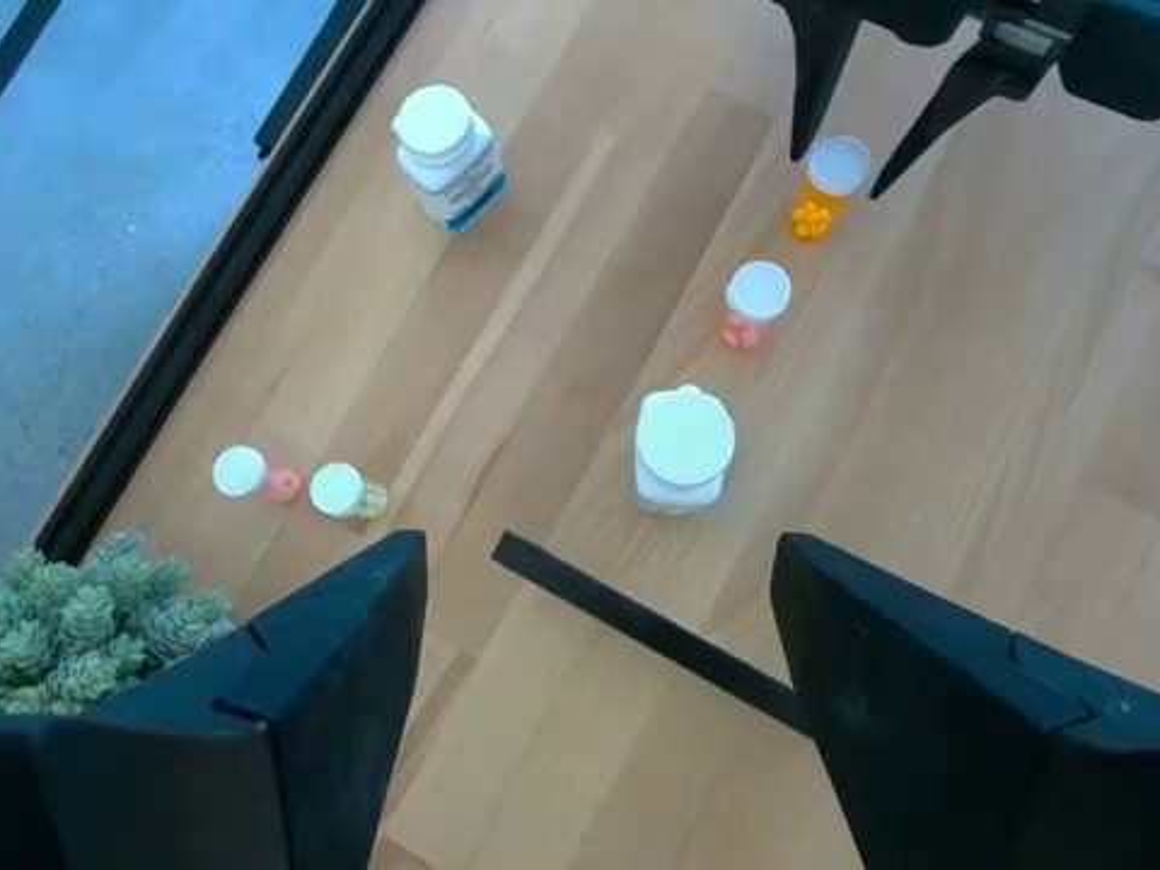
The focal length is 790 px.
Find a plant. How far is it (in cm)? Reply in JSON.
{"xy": [73, 629], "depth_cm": 33.4}
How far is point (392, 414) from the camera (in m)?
0.470
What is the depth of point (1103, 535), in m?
0.410
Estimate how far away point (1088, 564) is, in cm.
40.8
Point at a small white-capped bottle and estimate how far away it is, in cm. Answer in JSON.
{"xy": [450, 148], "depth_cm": 40.7}
